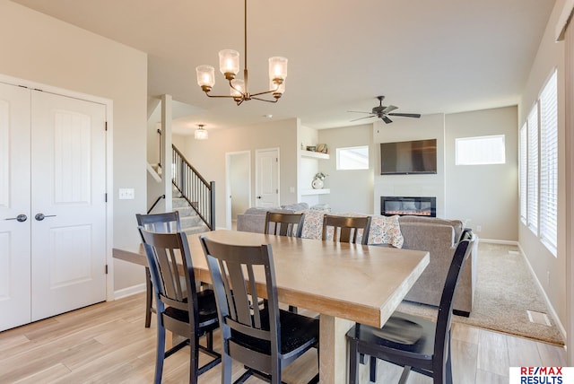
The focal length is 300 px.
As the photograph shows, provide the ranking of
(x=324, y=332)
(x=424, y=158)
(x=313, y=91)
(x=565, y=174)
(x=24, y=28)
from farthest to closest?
(x=424, y=158)
(x=313, y=91)
(x=24, y=28)
(x=565, y=174)
(x=324, y=332)

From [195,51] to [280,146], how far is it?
3759mm

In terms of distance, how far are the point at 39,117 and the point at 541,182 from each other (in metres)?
5.29

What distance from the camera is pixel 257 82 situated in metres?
4.54

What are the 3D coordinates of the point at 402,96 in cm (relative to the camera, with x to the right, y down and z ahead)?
(201, -167, 521)

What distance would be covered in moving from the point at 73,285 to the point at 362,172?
6372 millimetres

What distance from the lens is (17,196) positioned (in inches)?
102

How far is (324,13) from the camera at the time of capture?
107 inches

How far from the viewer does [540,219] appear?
3.42 m

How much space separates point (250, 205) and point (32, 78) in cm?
553

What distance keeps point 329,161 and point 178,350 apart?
667 centimetres

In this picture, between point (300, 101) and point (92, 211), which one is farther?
point (300, 101)

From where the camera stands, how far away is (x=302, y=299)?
1.22m

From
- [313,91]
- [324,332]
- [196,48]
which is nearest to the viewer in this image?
[324,332]

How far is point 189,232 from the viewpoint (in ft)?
17.1

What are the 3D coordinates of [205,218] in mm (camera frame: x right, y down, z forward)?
(-1706, 556, 6270)

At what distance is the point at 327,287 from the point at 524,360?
1.90m

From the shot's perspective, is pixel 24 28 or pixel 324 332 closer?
pixel 324 332

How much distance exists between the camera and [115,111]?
10.8 feet

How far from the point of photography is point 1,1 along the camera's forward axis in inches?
99.1

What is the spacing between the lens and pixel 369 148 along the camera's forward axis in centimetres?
759

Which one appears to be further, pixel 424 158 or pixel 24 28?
pixel 424 158

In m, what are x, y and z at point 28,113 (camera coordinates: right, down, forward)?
(-2.32, -0.70, 2.67)
